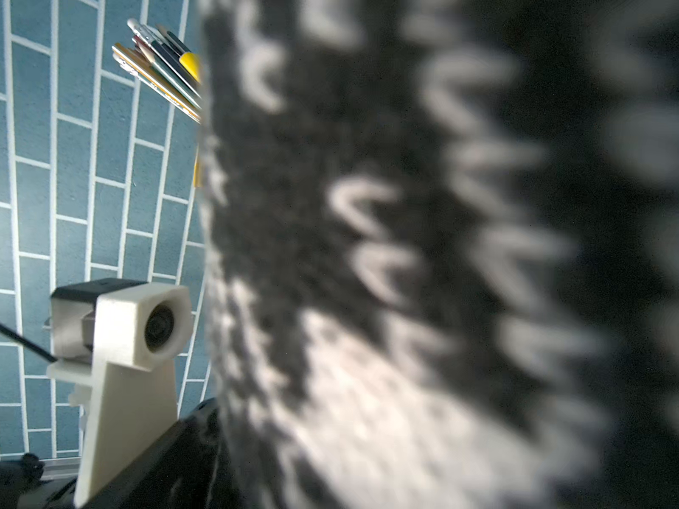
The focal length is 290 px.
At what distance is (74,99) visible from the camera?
33.7 cm

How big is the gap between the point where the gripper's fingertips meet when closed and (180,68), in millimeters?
271

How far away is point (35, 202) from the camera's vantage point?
364 mm

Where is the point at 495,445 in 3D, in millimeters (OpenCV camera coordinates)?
(24, 28, 45)

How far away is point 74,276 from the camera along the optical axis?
0.41 m

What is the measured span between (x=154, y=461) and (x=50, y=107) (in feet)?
1.49

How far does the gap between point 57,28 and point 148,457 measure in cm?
45.5

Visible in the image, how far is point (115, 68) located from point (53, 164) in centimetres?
14.3

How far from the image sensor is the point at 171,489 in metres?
0.08

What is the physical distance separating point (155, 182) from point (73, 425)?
0.47m

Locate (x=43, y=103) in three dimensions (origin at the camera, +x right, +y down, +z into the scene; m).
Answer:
(-0.357, -0.170, 0.329)

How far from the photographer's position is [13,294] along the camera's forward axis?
396 millimetres

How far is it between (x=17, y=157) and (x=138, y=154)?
13.6 cm

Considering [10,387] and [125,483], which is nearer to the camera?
[125,483]

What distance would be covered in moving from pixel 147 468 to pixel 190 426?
0.02 metres

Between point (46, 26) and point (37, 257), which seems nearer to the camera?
point (46, 26)

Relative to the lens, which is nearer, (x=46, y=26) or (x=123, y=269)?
(x=46, y=26)

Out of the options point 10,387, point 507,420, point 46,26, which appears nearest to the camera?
point 507,420

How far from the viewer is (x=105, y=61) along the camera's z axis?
332mm

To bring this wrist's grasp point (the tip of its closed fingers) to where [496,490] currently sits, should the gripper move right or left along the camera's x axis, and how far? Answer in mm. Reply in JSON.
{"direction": "right", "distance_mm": 28}

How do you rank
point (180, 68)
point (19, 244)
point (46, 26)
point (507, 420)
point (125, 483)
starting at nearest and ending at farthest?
point (507, 420), point (125, 483), point (180, 68), point (46, 26), point (19, 244)

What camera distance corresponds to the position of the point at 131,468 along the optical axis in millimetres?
69

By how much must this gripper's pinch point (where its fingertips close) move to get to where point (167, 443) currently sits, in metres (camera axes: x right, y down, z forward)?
(-0.047, 0.000, -0.013)

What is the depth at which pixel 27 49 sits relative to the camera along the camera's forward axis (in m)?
0.31

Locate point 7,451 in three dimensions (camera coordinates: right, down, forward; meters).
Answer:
(-0.601, 0.331, 0.480)

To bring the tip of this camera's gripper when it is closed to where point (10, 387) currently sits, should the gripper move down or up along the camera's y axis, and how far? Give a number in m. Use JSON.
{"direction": "down", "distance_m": 0.151}

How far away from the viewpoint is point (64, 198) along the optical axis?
373mm
